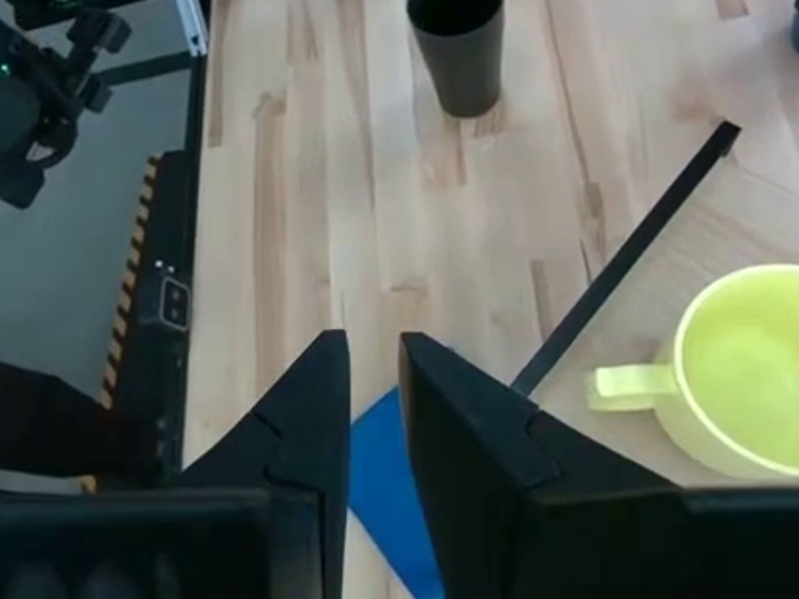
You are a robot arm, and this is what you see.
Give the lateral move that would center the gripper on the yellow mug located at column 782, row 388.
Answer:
21.8 cm to the right or so.
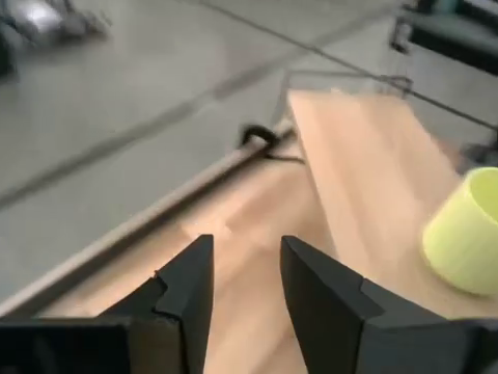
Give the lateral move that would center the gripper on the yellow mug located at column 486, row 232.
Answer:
20.3 cm to the right or so.
